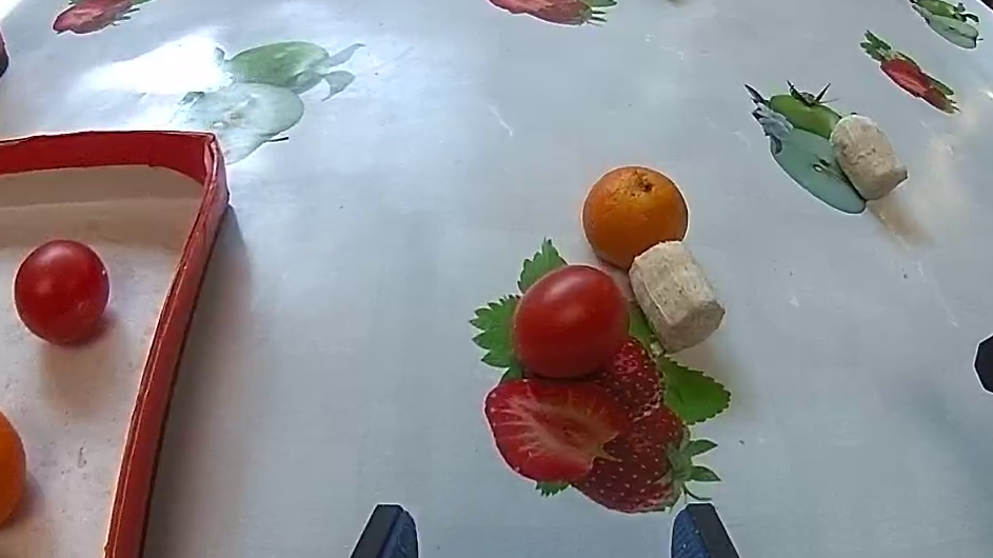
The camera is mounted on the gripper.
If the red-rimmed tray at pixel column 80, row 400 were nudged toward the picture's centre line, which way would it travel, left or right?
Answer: Right
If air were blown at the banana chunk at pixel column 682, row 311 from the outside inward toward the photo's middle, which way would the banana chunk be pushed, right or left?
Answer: Left
